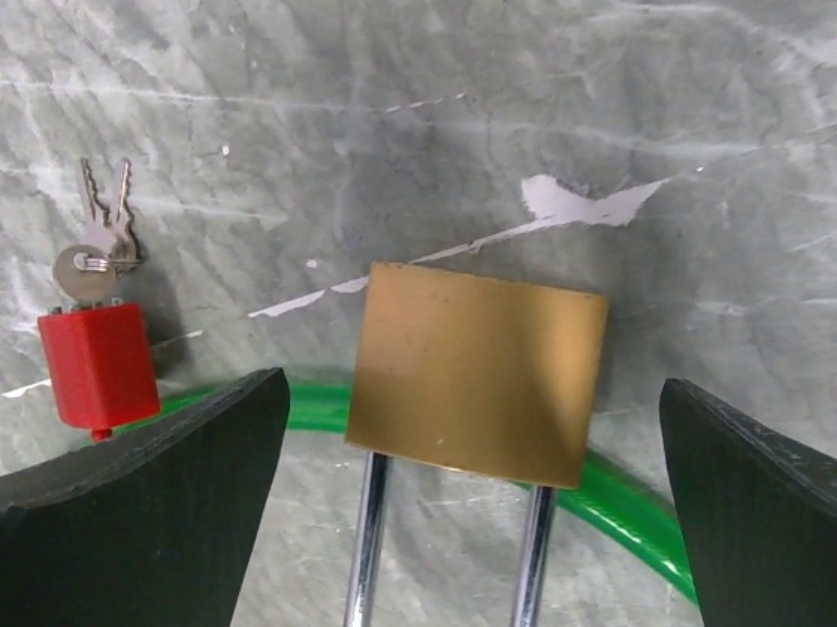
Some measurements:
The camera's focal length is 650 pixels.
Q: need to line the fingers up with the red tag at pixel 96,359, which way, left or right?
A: The red tag at pixel 96,359? left.
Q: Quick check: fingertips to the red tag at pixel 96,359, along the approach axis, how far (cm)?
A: Something like 1.1 cm.
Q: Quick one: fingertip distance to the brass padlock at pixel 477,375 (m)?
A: 0.005 m, roughly.
